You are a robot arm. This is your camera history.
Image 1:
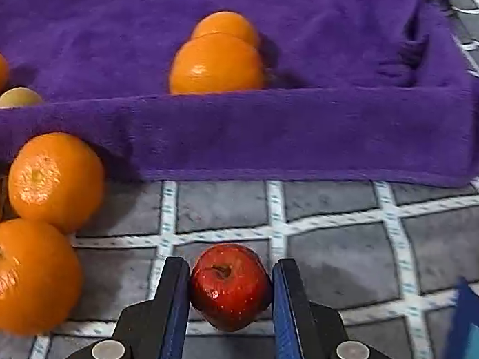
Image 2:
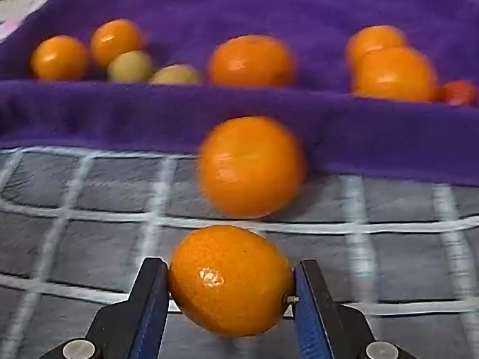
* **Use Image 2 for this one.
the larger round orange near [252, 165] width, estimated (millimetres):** 43
